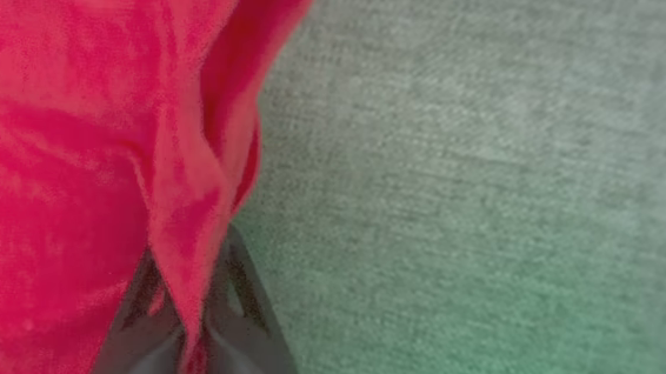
The camera's distance to the spot at x=124, y=39 comes out to 8cm.
The distance between the lens and the spot at x=1, y=325 is 9cm.
The spot at x=663, y=77 appears at a camera distance of 10cm.
The Euclidean distance from the spot at x=272, y=326 to the spot at x=518, y=224 measures 4cm.
From where the picture was taken, the spot at x=431, y=106 is about 9cm away.
In the real scene, the spot at x=363, y=249 and the spot at x=663, y=77 are separated by 5cm, point to point.
